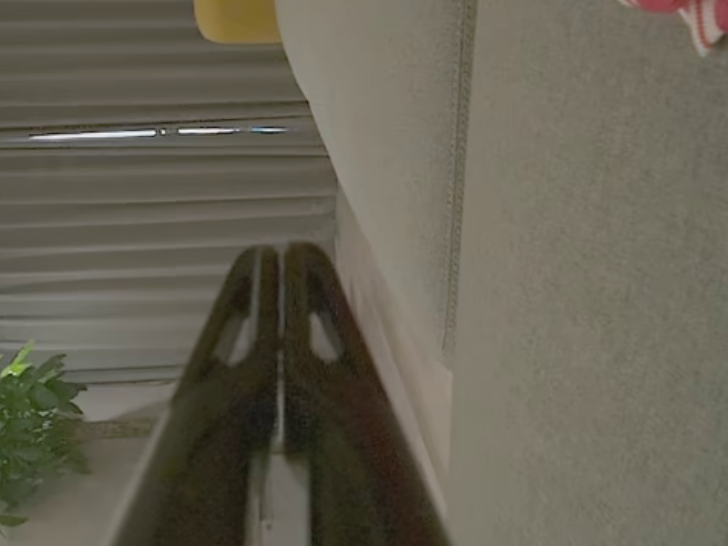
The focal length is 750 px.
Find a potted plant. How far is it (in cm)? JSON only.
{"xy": [5, 429], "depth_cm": 333.5}
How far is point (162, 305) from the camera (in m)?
4.131
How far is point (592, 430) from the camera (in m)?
0.243
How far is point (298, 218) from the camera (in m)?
3.960
